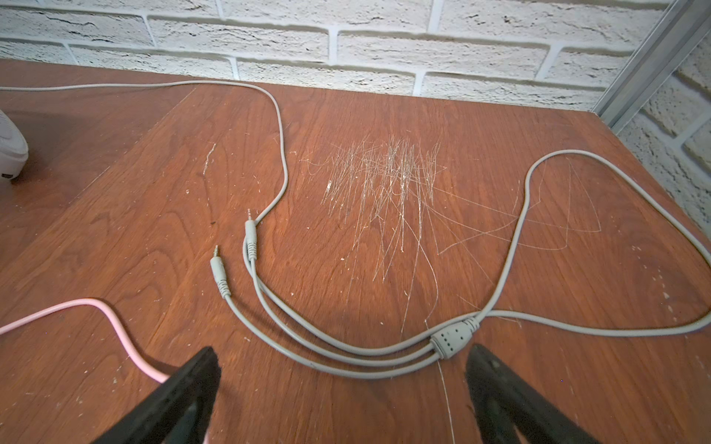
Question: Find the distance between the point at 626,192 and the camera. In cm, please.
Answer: 25.8 cm

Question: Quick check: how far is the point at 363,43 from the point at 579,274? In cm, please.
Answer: 37.5 cm

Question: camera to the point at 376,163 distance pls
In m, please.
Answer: 0.282 m

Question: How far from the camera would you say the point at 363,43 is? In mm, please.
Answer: 378 mm

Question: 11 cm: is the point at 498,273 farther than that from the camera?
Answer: yep

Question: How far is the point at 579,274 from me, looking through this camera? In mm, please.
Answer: 200 mm

